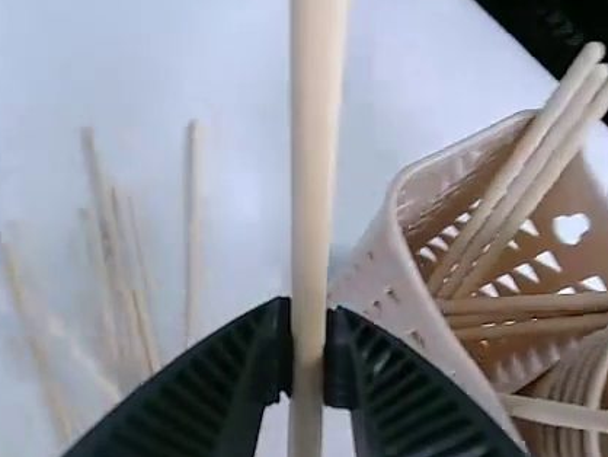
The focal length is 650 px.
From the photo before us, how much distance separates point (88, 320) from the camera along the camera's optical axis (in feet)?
1.05

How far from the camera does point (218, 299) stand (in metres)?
0.34

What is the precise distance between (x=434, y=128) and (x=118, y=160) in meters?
0.19

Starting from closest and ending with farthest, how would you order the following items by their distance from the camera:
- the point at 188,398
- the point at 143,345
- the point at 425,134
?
1. the point at 188,398
2. the point at 143,345
3. the point at 425,134

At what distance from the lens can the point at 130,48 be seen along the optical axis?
1.244 feet

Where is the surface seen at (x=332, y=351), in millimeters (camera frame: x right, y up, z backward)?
(6, -24, -128)

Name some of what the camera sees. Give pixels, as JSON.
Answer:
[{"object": "chopstick", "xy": [312, 111]}, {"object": "basket", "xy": [387, 243]}]

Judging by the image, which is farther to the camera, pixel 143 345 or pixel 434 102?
pixel 434 102

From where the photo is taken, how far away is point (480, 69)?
1.400ft

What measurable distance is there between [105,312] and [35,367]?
3.9 cm

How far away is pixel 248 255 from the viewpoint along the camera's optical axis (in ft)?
1.14

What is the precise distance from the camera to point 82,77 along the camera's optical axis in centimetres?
36.7

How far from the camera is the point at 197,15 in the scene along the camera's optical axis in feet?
1.30

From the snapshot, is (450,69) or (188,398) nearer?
(188,398)

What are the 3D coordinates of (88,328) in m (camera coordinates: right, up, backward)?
(-0.103, -0.048, -0.319)

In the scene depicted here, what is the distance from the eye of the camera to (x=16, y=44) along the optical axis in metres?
0.37

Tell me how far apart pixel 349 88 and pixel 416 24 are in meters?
0.07

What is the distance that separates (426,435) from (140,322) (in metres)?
0.25
